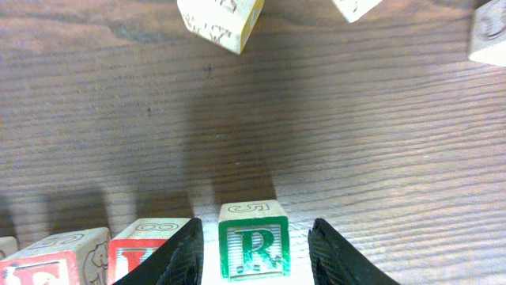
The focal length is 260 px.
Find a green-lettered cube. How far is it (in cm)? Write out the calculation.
Location: (254, 221)
Opposite edges: (219, 243), (288, 237)
Size in pixels = sqrt((288 - 219)**2 + (243 - 237)**2) = 69 px
Actual size ~ 2.9 cm
Distance = focal length * actual size / size in pixels = 260 * 2.9 / 69 = 10.9 cm
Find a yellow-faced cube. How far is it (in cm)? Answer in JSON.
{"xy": [220, 20], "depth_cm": 10.6}
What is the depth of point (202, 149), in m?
0.136
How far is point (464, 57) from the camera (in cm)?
14.7
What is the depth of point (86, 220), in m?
0.131
